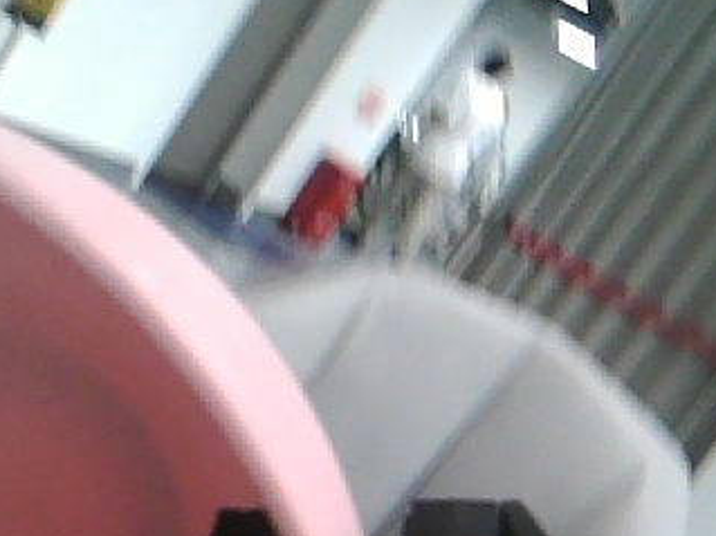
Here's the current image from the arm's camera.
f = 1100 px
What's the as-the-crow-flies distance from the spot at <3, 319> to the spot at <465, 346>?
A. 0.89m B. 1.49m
A
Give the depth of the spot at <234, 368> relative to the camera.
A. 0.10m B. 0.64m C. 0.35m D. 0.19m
A
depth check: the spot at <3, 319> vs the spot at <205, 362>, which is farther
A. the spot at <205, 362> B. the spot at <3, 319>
B
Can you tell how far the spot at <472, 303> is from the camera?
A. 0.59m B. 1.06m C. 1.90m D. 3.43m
B
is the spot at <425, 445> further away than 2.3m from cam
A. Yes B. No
B
